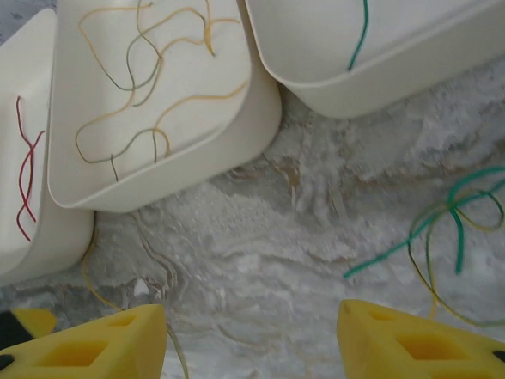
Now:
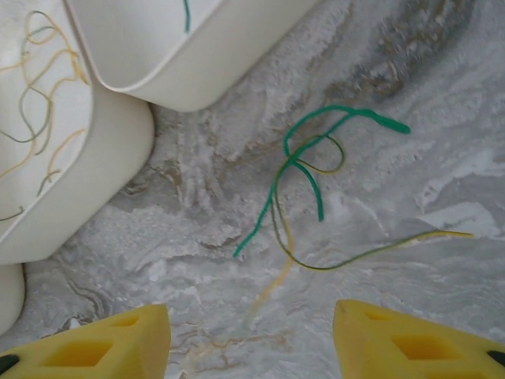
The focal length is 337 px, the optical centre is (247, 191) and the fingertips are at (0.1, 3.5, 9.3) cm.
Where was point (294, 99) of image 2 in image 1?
[455, 139]
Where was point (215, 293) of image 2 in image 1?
[312, 306]
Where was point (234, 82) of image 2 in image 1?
[391, 103]
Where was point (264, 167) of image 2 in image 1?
[401, 198]
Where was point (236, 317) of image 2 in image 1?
[331, 337]
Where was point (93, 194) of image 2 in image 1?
[203, 170]
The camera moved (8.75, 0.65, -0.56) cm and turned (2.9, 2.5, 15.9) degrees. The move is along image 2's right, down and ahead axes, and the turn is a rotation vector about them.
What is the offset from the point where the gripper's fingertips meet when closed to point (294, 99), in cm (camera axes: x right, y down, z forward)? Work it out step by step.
Match in image 1: (455, 139)
Lens distortion: small
Corrected for the turn = (455, 139) rotated by (-2.9, -2.5, -15.9) degrees = (414, 106)
Shift in x = 414 - 294 = 120 px
Pixels from centre = 414 - 247 = 167 px
Depth = (focal length × move right - pixels from centre × move ahead) / shift = (337 × 8.75 - 167 × (-0.56)) / 120 = (2948.75 - (-93.52)) / 120 = 3042.27 / 120 = 25.4 cm
Right of the camera = (x - centre x) × depth / focal length = (294 - 247) × 25.4 / 337 = 3.5 cm
Down from the camera = (y - centre y) × depth / focal length = (99 - 191) × 25.4 / 337 = -6.9 cm
From the fingertips = (right, down, depth) - fingertips = (3.5, -6.9, 25.4) - (0.1, 3.5, 9.3) = (3.4, -10.4, 16.1) cm
Would the fingertips close on that exact spot? no
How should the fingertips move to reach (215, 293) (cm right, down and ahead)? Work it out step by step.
Match in image 1: (312, 306)
Lens distortion: small
Corrected for the turn = (312, 306) rotated by (-2.9, -2.5, -15.9) degrees = (330, 303)
Shift in x = 330 - 215 = 115 px
Pixels from centre = 330 - 247 = 83 px
Depth = (focal length × move right - pixels from centre × move ahead) / shift = (337 × 8.75 - 83 × (-0.56)) / 115 = (2948.75 - (-46.48)) / 115 = 2995.23 / 115 = 26.0 cm
Right of the camera = (x - centre x) × depth / focal length = (215 - 247) × 26.0 / 337 = -2.5 cm
Down from the camera = (y - centre y) × depth / focal length = (293 - 191) × 26.0 / 337 = 7.9 cm
From the fingertips = (right, down, depth) - fingertips = (-2.5, 7.9, 26.0) - (0.1, 3.5, 9.3) = (-2.6, 4.4, 16.7) cm
Would the fingertips close on that exact spot? no
